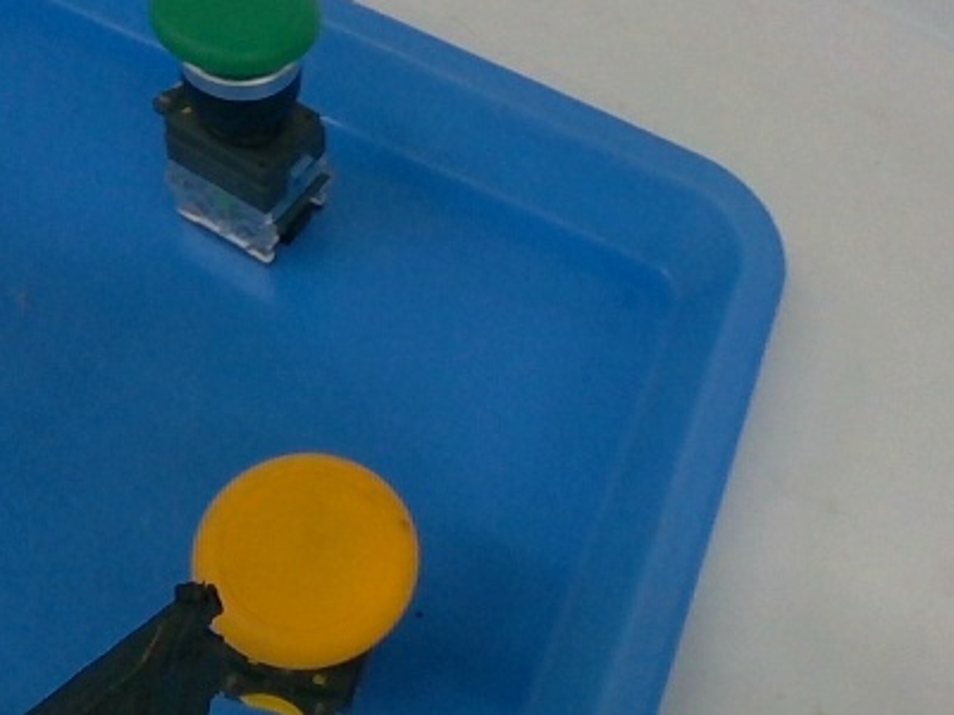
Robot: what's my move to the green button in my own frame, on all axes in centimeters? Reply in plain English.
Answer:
7.6 centimetres left, 4.3 centimetres up and 15.3 centimetres forward, gripper frame.
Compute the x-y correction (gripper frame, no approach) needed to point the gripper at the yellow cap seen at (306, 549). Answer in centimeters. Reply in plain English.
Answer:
To line the gripper up with the yellow cap seen at (306, 549) in its own frame, it should move 4.6 centimetres left and 2.9 centimetres down.
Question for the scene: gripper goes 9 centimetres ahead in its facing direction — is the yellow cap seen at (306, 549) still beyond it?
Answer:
no
